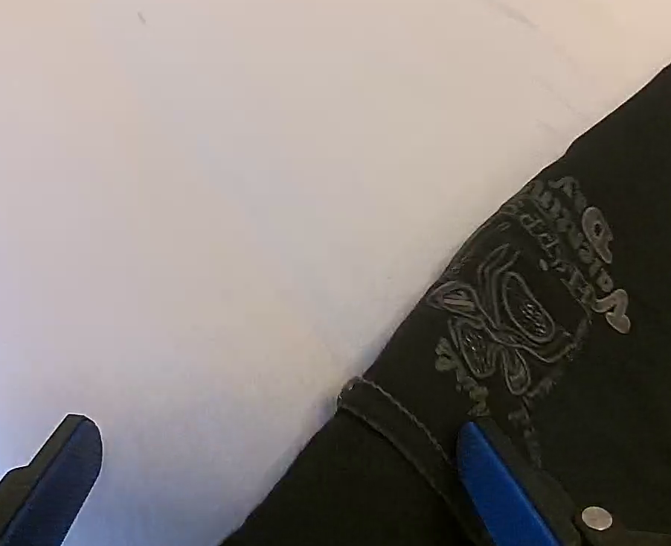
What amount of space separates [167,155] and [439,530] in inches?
6.98

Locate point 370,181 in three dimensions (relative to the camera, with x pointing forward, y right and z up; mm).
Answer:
(189, 15, 38)

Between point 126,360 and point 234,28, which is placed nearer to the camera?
point 126,360

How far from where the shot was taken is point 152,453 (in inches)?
5.74

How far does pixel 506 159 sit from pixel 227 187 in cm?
12.9

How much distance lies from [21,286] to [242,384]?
0.338ft

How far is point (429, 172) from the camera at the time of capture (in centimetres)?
19.5

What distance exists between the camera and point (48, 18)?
208 millimetres

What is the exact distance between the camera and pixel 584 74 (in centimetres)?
23.9

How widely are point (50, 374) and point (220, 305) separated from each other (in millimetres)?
74

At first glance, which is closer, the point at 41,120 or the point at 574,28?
the point at 41,120

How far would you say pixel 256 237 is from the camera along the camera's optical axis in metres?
0.17

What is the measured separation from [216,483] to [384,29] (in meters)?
0.23

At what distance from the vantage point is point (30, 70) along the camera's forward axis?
0.19 m

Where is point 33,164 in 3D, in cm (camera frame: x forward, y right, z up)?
(17.5, -13.7, 5.2)

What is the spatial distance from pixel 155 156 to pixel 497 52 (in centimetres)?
19.1

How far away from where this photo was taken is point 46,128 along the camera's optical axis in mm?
182

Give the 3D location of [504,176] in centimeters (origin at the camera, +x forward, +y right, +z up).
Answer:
(20.2, 7.9, 4.5)

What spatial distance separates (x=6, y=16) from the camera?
0.21 meters

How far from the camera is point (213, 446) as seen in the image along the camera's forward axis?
14.9 centimetres
